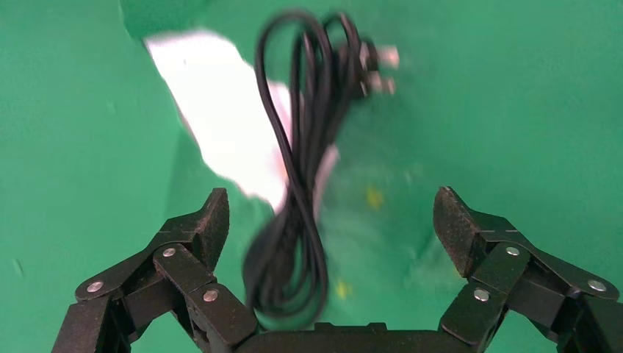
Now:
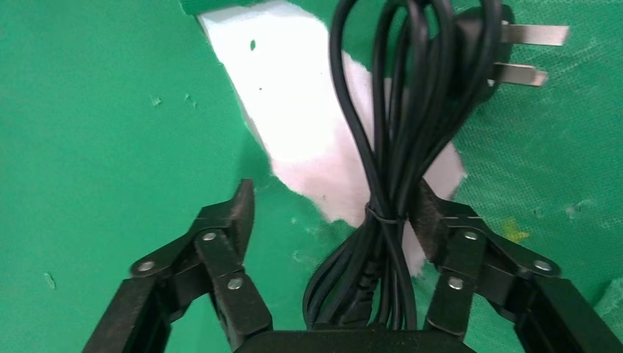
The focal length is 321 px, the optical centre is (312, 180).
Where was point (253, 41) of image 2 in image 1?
[185, 60]
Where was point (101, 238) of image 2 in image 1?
[64, 225]
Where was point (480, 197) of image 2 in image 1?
[349, 171]
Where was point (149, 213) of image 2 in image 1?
[106, 200]
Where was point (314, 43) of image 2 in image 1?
[229, 61]
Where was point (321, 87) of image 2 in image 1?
[234, 94]
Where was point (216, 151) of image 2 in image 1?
[159, 145]
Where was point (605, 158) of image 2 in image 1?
[425, 138]
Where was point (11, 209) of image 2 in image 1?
out of view
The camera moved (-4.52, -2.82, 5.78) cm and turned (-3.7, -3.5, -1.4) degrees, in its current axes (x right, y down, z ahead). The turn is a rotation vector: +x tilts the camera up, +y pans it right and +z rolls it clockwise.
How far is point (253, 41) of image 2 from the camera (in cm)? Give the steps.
In image 1: (185, 60)
Lens distortion: small
Without the rotation = (185, 60) rotated by (3.7, 3.5, 1.4) degrees = (207, 36)
Shift in x = 207 - 253 = -46 px
Pixels from centre = 207 - 312 = -105 px
Depth = (focal length * move right - pixels from centre * move ahead) / shift = (321 * (-4.52) - (-105) * 5.78) / (-46) = (-1450.92 - (-606.9)) / (-46) = -844.02 / (-46) = 18.3 cm
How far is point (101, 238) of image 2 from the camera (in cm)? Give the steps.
In image 1: (64, 225)
Lens distortion: small
Without the rotation = (64, 225) rotated by (3.7, 3.5, 1.4) degrees = (95, 197)
Shift in y = 197 - 238 = -41 px
Pixels from centre = 197 - 180 = 17 px
Depth = (focal length * move down - pixels from centre * move ahead) / shift = (321 * (-2.82) - 17 * 5.78) / (-41) = (-905.22 - 98.26) / (-41) = -1003.48 / (-41) = 24.5 cm
